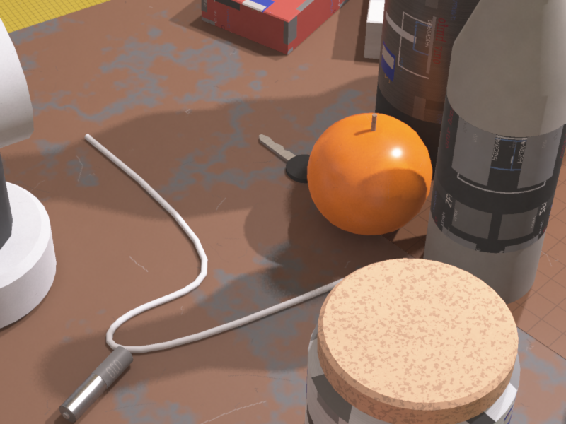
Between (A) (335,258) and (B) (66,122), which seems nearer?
(A) (335,258)

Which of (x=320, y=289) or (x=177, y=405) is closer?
(x=177, y=405)

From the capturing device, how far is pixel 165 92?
2.492ft

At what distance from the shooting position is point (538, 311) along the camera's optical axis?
2.073 feet

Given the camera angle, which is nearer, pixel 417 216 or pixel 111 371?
pixel 111 371

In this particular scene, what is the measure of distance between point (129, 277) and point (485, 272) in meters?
0.185

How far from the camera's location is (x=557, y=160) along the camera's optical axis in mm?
579

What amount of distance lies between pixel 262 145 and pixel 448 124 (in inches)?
6.81

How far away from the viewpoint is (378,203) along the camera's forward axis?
63.2cm

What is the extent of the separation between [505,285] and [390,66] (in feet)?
0.459

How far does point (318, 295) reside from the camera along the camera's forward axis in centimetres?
63.8

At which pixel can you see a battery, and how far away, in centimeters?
(95, 384), 58.1 centimeters

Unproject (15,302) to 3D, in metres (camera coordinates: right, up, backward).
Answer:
(-0.133, -0.045, -0.608)

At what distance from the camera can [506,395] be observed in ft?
1.592

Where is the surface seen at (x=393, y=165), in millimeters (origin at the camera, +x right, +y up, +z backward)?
(57, 24, -629)

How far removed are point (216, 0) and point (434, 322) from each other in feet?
1.219

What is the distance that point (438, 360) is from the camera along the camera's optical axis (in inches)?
18.72

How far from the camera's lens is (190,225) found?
2.213 ft

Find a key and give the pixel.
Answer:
[293,161]
